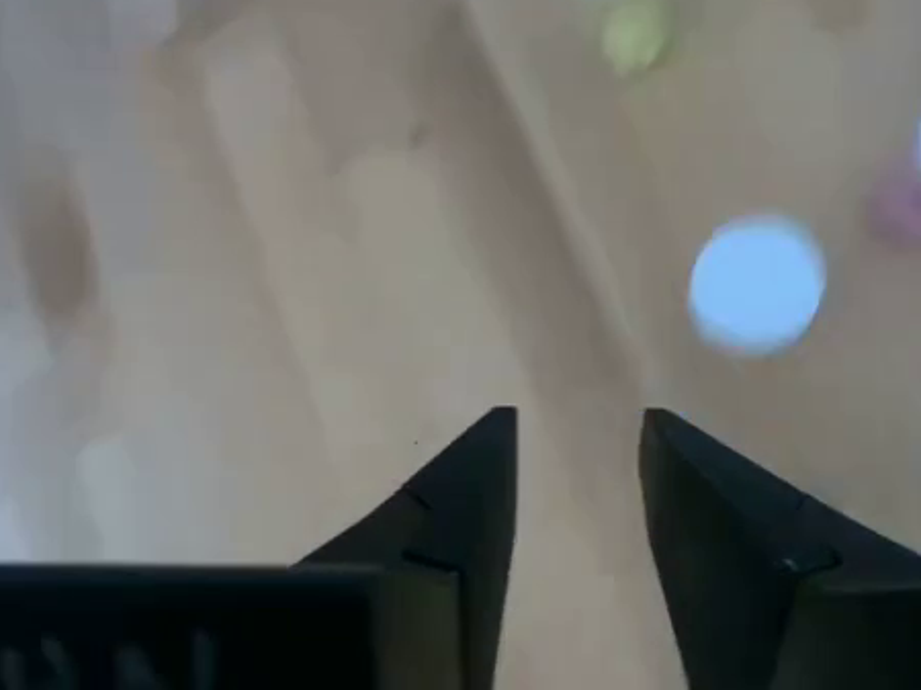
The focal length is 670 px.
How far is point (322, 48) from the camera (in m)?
0.304
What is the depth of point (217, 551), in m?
0.303
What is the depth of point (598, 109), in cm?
21.3
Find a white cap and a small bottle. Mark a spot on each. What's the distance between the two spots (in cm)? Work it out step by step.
White cap: pixel (758, 269), depth ≈ 13.7 cm
Small bottle: pixel (623, 3), depth ≈ 21.3 cm
Gap across the image ≈ 9.4 cm
Depth gap = 21.3 − 13.7 = 7.6 cm
Distance = √(gap across the image² + depth gap²) = √(9.4² + 7.6²) = 12.1 cm
